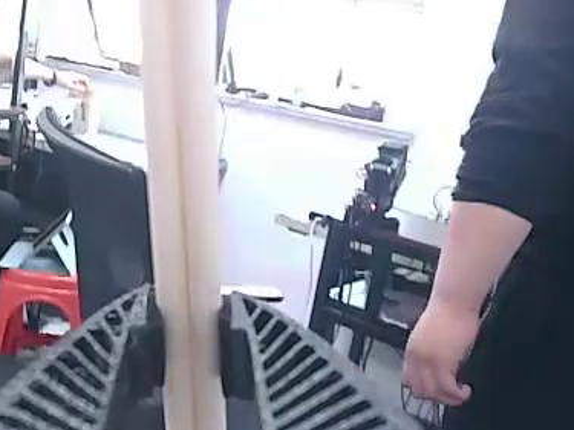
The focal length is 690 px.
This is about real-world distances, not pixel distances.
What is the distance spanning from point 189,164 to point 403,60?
2232 mm

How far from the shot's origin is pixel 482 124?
681mm

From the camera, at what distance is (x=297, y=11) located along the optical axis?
2403 mm

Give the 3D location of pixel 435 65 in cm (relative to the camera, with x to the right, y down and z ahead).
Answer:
(46.0, -46.8, 219.2)

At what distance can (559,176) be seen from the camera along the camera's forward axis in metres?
0.675

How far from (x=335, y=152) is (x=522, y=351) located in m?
1.484

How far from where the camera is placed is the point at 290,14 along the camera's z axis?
2.416 meters

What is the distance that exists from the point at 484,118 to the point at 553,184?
8.8 cm

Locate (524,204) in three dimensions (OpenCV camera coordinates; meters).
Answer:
(0.220, -0.011, 0.668)

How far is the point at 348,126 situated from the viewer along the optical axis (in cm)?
222.7

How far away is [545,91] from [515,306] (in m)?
0.263

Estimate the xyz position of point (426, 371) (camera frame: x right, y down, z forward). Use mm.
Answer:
(133, 150, 692)

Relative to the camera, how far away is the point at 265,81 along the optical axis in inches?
97.90

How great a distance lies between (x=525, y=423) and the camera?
808mm

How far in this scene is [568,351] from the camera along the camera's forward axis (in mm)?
777

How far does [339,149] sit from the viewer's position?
7.356 feet

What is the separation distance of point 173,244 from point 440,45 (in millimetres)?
2186
